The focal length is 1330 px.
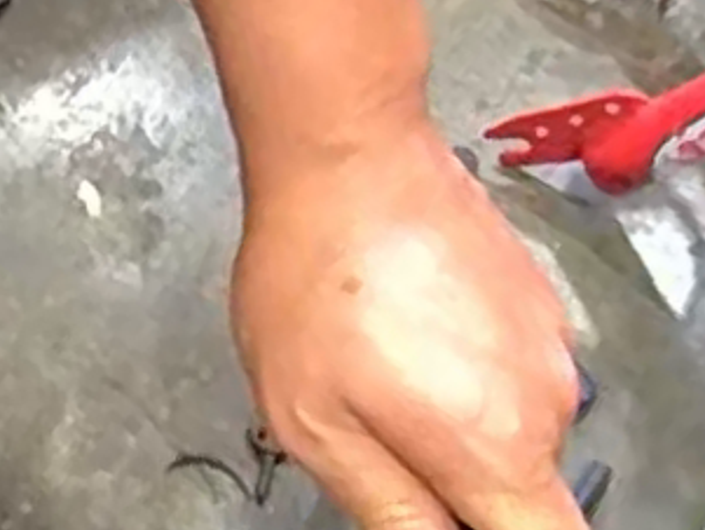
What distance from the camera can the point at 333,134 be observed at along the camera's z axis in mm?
319

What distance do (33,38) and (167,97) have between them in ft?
0.216

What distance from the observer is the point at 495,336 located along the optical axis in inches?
12.66

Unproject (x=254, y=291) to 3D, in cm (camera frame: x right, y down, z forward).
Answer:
(-2.5, 0.7, 33.4)

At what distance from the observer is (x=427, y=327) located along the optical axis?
320 millimetres

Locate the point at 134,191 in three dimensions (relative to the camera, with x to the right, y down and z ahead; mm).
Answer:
(-90, -30, 542)

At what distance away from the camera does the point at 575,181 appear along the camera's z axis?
0.557 m

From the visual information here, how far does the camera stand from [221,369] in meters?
0.513

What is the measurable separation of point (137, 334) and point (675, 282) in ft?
0.701

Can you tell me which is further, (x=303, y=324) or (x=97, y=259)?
(x=97, y=259)

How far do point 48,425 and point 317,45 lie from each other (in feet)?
0.807

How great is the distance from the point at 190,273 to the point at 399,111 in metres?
0.211

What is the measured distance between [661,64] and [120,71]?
0.233m

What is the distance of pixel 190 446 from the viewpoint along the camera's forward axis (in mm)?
501

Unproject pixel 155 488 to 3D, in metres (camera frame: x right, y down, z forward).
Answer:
(-0.074, 0.084, 0.493)

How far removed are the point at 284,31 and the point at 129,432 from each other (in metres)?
0.237

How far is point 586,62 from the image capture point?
0.585 meters

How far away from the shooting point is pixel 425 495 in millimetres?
325

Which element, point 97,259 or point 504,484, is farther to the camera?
point 97,259

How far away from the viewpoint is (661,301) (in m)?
0.535
